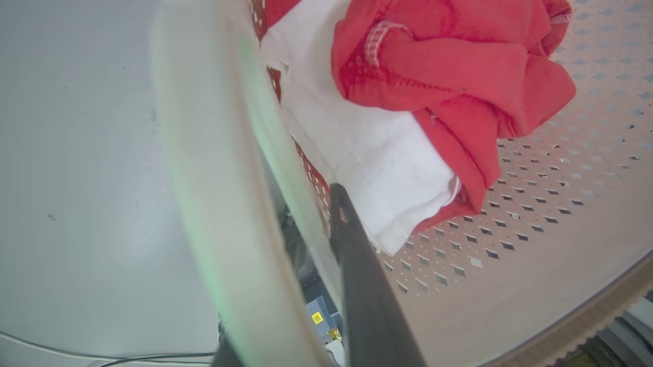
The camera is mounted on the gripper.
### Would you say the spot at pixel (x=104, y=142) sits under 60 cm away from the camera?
yep

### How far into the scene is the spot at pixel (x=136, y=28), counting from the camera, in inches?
I'd say 12.7 in.

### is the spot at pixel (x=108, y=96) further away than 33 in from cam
nope

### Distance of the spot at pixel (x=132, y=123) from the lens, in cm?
Maybe 36.0 cm.

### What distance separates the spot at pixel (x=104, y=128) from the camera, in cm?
Roughly 35.3 cm.

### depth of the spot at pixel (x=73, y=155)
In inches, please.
The spot at pixel (x=73, y=155) sits about 14.1 in away.

